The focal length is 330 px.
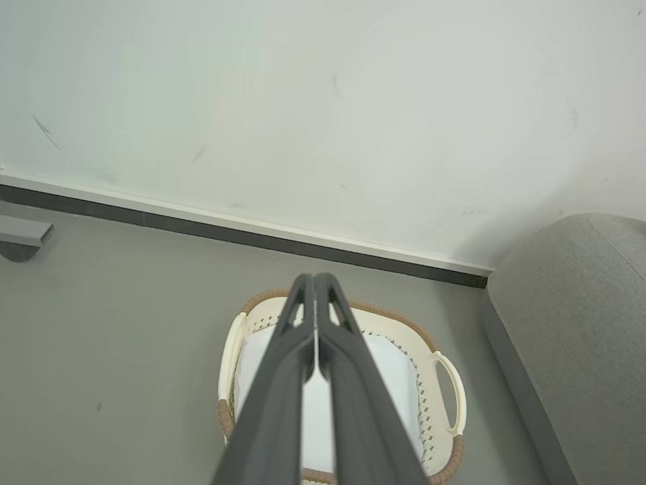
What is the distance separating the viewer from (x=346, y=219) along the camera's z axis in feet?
2.362

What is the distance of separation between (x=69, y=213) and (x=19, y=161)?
0.410ft

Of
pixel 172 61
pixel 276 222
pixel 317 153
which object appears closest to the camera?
pixel 172 61

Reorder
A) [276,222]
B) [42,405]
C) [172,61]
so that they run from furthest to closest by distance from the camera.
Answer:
1. [276,222]
2. [172,61]
3. [42,405]

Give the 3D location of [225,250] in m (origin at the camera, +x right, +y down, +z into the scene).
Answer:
(-0.214, 0.017, 0.711)

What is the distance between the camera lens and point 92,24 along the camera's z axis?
1.518ft

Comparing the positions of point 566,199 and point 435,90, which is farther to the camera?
point 566,199

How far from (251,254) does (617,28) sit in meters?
0.740

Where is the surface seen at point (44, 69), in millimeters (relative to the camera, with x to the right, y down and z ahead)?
(-441, -276, 492)

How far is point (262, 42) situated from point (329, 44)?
0.101 m

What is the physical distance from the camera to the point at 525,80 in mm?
554

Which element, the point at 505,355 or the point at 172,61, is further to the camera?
the point at 505,355

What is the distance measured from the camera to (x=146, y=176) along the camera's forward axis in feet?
2.045

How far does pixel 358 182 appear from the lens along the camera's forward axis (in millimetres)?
663

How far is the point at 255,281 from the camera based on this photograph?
673 mm

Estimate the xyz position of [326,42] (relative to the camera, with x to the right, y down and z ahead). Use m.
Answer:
(0.005, -0.301, 0.502)

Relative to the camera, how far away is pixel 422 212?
2.359 ft

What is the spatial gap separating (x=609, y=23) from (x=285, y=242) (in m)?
0.663

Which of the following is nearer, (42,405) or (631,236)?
(42,405)

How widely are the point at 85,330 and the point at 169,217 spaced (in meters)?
0.274

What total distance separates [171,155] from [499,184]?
64.6cm

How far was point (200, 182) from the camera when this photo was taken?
2.099 ft

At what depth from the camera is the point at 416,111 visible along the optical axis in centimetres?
57.8
